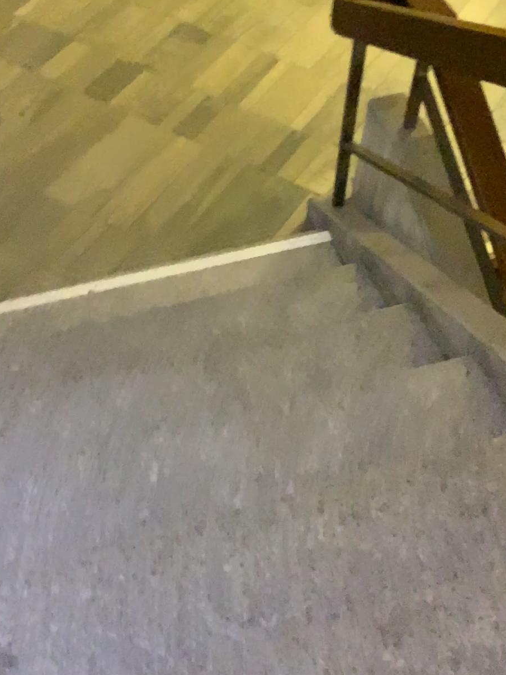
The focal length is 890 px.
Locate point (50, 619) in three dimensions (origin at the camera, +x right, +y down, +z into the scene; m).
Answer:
(-0.39, 0.55, 1.76)

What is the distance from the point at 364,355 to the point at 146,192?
1450 millimetres

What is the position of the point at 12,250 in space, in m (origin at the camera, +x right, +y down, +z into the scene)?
(-0.91, -0.33, 3.34)

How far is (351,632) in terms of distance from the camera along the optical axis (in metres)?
1.62

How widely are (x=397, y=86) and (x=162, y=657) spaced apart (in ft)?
8.72

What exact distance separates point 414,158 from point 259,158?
0.83 meters

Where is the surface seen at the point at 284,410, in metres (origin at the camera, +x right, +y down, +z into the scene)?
(0.08, 0.19, 2.32)

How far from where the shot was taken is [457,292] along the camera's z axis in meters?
2.57

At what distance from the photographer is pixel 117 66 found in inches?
161

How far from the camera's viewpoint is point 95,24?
4.30 meters

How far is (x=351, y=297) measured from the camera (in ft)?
9.26

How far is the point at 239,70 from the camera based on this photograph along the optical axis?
409 cm

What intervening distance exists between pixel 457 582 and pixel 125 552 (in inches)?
26.5

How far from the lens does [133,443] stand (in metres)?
2.27

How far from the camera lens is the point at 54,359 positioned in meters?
2.69

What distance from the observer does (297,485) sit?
2.03 m
